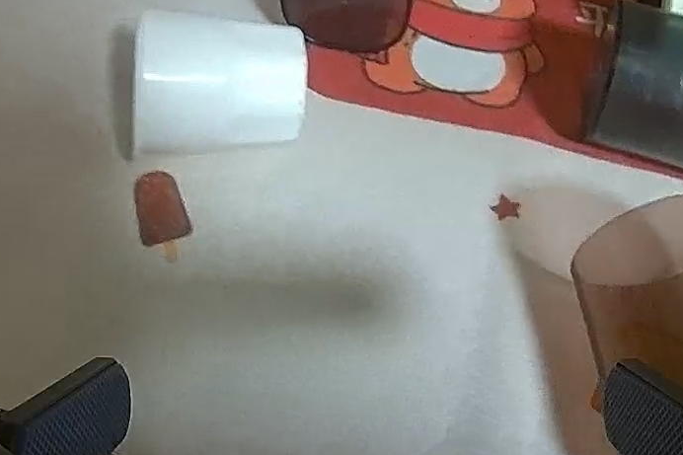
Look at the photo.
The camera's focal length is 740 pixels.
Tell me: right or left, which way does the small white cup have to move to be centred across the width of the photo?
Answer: Right
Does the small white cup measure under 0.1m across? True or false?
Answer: True
